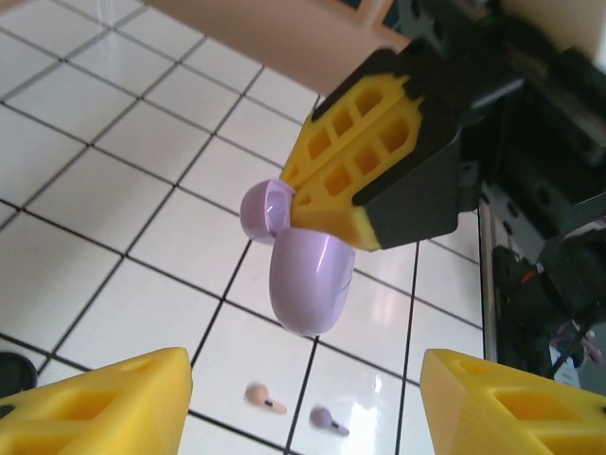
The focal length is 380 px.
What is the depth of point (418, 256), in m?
0.482
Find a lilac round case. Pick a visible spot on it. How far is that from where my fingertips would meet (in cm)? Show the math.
Where the fingertips would meet: pixel (306, 366), depth ≈ 9.4 cm
Lilac round case: pixel (312, 261), depth ≈ 11.1 cm
Forward = object depth - fingertip depth = 11.1 - 9.4 = 1.7 cm
Right of the fingertips ≈ 0.2 cm
Down from the fingertips ≈ -2.5 cm
Total distance = sqrt(forward^2 + right^2 + down^2) = sqrt(1.7^2 + 0.2^2 + (-2.5)^2) = 3.0 cm
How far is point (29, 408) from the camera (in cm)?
6.7
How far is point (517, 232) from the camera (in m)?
0.141
